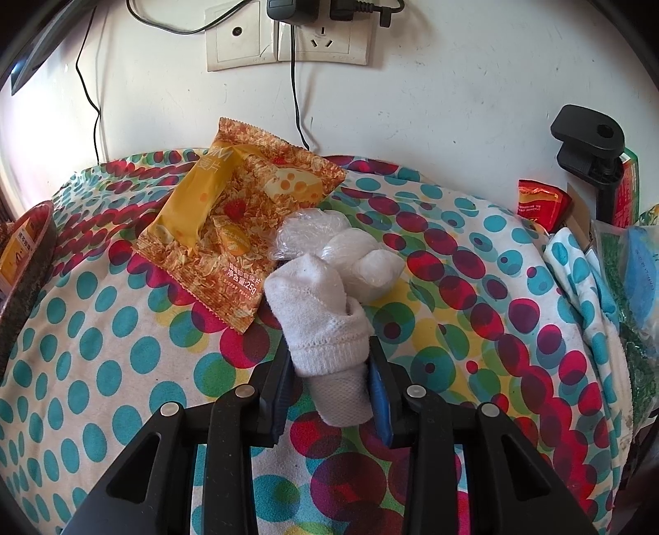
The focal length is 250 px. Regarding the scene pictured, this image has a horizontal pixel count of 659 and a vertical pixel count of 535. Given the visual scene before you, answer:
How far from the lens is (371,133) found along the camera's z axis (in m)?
0.224

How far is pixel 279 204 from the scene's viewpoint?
150mm

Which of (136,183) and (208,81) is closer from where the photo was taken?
(208,81)

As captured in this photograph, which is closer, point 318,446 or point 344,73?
point 318,446

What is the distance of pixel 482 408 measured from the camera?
0.066 m

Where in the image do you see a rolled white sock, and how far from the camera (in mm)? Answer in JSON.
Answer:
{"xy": [325, 312], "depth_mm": 97}

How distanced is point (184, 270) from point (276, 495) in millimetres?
138

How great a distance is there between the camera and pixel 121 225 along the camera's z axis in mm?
190

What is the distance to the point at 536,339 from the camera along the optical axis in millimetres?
129

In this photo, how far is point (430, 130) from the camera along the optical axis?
0.205 metres

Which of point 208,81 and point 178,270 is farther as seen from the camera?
point 208,81

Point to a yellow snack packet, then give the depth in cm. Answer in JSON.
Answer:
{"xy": [230, 230], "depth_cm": 13.6}

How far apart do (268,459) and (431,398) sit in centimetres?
7.6

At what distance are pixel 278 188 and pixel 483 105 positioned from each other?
212 mm

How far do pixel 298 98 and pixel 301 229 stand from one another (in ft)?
0.568

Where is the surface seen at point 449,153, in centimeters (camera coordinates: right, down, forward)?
(12.5, -13.1, 21.7)

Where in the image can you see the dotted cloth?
(102, 329)

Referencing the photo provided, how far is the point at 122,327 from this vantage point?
125 millimetres

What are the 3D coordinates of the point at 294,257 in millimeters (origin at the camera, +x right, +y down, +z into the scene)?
(-18, -12, 130)

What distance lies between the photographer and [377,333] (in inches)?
5.33
